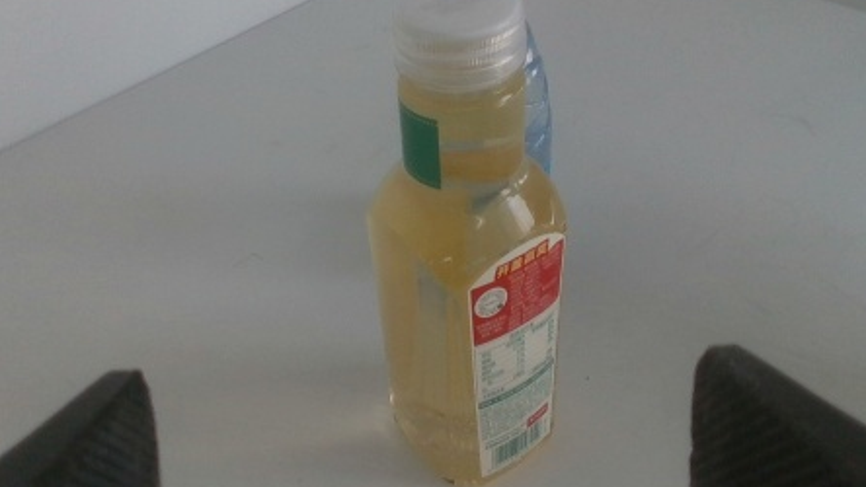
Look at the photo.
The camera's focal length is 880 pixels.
Depth-wise, along the approach, the bottle at [467, 213] lies in front of the fingers by one hundred fifty-five millimetres.
Compared with the jaws, the bottle at [467, 213] is off to the right.
